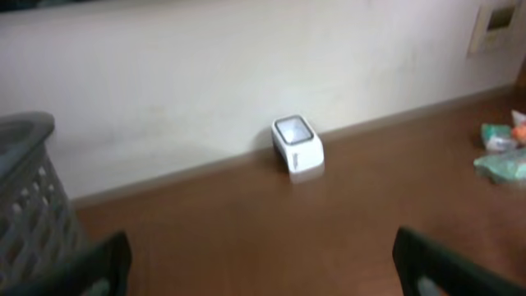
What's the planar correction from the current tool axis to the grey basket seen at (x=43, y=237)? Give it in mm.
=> Left 216 millimetres, then down 120 millimetres
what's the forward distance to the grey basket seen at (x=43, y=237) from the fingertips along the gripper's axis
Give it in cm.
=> Around 12.3 centimetres
